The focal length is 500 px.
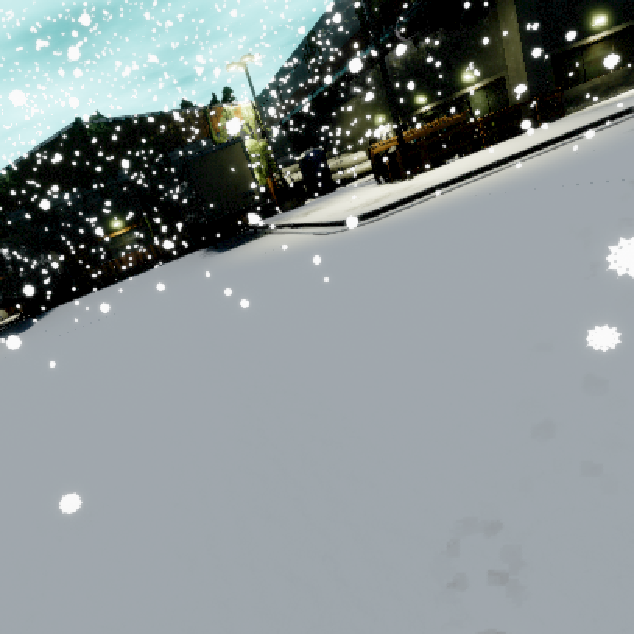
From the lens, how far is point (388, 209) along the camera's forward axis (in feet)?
51.2

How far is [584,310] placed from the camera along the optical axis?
4902 millimetres

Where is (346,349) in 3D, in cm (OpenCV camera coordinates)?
(31, 40, 581)

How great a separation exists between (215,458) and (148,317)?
9.34m

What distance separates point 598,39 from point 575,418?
26.3 meters

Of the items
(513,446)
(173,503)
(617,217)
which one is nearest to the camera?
(513,446)

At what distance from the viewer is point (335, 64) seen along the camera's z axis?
39004mm

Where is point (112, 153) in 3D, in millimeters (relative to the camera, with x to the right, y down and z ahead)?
(-14238, -11231, 34197)

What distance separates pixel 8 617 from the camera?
2929mm

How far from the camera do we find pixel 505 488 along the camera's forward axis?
9.53 ft

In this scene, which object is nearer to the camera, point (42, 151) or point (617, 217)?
point (617, 217)

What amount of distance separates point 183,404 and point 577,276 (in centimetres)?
458

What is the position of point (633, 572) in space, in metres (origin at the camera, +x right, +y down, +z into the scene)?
(1.32, 1.09, 2.21)

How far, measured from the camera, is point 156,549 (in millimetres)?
3212

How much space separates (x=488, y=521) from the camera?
2.69 meters

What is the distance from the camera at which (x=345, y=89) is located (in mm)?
39075

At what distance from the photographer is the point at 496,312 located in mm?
5501

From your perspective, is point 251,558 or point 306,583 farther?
point 251,558

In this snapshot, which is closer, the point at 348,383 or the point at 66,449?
the point at 348,383

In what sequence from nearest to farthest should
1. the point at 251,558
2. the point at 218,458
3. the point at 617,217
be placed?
the point at 251,558, the point at 218,458, the point at 617,217

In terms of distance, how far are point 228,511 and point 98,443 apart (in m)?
2.79

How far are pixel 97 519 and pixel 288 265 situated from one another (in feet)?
31.6

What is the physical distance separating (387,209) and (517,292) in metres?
10.1
